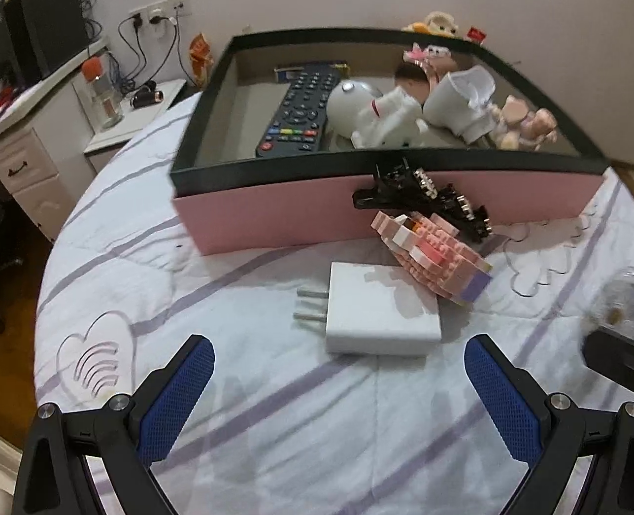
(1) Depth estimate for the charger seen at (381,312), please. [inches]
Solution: The camera is 4.9 in from the charger seen at (381,312).
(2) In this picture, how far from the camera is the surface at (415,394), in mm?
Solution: The depth is 120 mm.
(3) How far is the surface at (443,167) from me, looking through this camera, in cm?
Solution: 13.3 cm or so.
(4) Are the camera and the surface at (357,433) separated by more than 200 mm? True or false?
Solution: False
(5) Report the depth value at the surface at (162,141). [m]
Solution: 0.232 m.
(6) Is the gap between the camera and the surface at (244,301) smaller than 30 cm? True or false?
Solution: True
